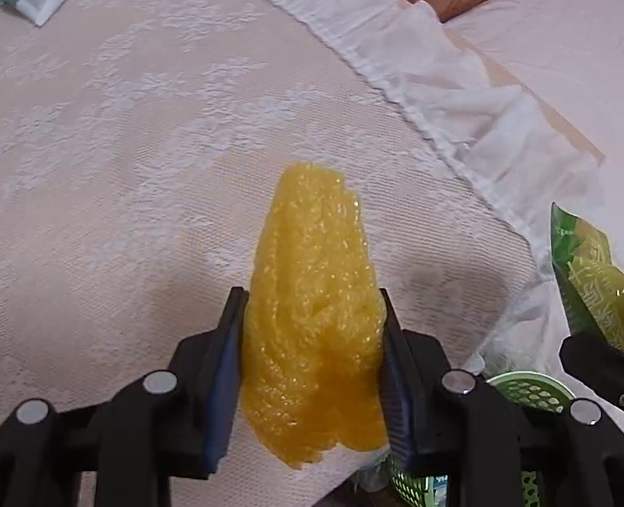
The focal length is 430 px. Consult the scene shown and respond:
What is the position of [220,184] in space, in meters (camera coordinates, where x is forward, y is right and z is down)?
(0.245, -0.054, -0.040)

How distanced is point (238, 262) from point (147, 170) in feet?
0.275

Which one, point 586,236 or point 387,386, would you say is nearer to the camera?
point 387,386

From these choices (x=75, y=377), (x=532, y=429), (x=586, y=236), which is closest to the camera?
(x=532, y=429)

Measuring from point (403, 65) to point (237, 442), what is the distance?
27.3 cm

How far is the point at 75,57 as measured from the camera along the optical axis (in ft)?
0.922

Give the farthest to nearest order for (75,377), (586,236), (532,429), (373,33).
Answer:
(373,33) > (75,377) > (586,236) > (532,429)

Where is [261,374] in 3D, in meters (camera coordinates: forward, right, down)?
(0.099, -0.012, 0.029)

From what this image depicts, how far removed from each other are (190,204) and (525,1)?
1146 millimetres

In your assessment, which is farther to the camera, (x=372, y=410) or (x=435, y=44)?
(x=435, y=44)

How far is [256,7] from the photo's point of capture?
1.042ft

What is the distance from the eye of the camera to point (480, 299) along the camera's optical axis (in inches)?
9.02

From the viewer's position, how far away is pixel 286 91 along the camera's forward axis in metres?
0.279

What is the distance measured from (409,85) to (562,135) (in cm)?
12.4

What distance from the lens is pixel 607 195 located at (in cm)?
67.6

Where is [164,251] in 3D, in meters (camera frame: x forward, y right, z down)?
(0.225, -0.081, 0.000)

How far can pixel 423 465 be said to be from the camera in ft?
0.218

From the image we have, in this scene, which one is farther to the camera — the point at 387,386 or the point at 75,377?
the point at 75,377

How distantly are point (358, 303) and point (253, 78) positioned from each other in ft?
0.756

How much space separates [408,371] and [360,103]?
0.770 ft

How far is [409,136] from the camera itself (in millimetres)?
271

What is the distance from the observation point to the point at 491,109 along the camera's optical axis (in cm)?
26.6

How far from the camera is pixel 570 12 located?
3.080 ft
